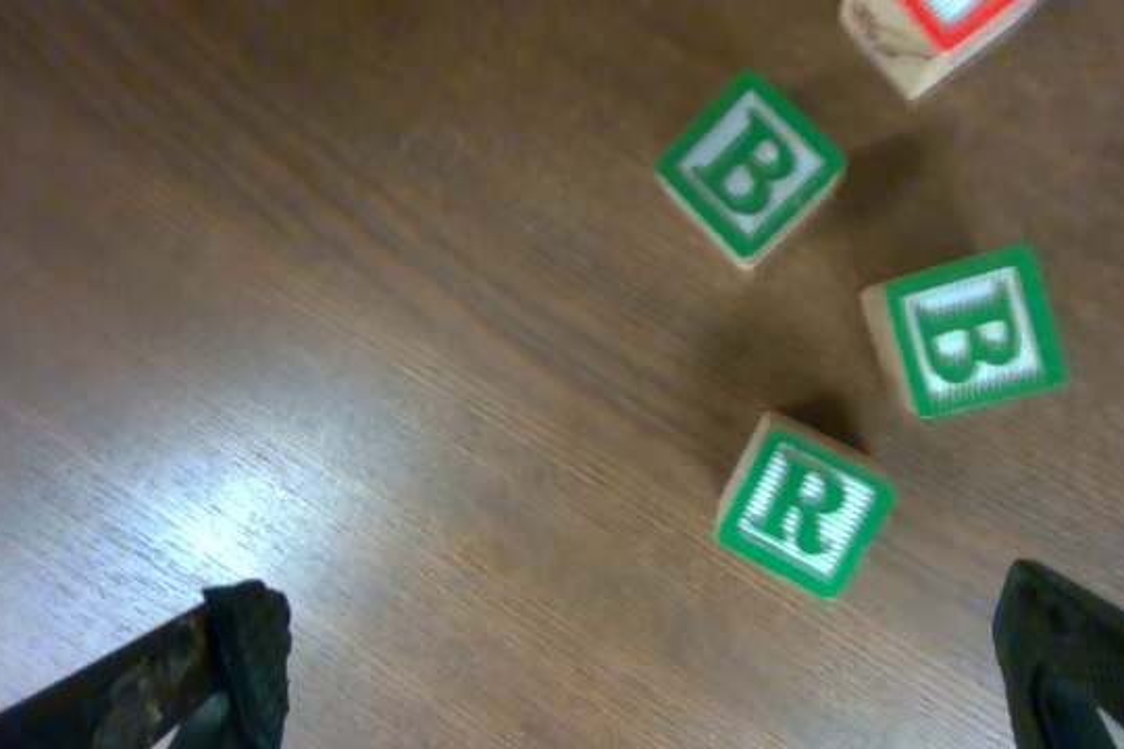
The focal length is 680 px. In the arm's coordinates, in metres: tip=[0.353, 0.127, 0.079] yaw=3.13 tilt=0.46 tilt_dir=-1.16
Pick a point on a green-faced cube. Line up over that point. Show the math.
Green-faced cube: at (752, 169)
Where the gripper would land: (682, 487)
Offset right in the picture ~ 0.017 m
Offset up in the picture ~ 0.076 m
Picture right, in the arm's axes = (cos(yaw), sin(yaw)) = (cos(3.13), sin(3.13)) = (-1.000, 0.012)
Picture up, in the arm's axes = (-sin(yaw), cos(yaw)) = (-0.012, -1.000)
Move = offset right * picture right + offset up * picture up = 0.017 * (-1.000, 0.012) + 0.076 * (-0.012, -1.000) = (-0.018, -0.076) m
New position = tip + move = (0.353, 0.127) + (-0.018, -0.076) = (0.335, 0.051) m
Length of the move = sqrt((-0.018)**2 + (-0.076)**2) = 0.078 m
Lined up before the move (within 0.02 m)? 0.078 >= 0.02, so no
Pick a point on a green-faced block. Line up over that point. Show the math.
Green-faced block: at (960, 319)
Where the gripper would land: (682, 487)
Offset right in the picture ~ 0.059 m
Offset up in the picture ~ 0.045 m
Picture right, in the arm's axes = (cos(yaw), sin(yaw)) = (cos(3.13), sin(3.13)) = (-1.000, 0.012)
Picture up, in the arm's axes = (-sin(yaw), cos(yaw)) = (-0.012, -1.000)
Move = offset right * picture right + offset up * picture up = 0.059 * (-1.000, 0.012) + 0.045 * (-0.012, -1.000) = (-0.060, -0.044) m
New position = tip + move = (0.353, 0.127) + (-0.060, -0.044) = (0.293, 0.083) m
Length of the move = sqrt((-0.060)**2 + (-0.044)**2) = 0.074 m
Lined up before the move (within 0.02 m)? 0.074 >= 0.02, so no
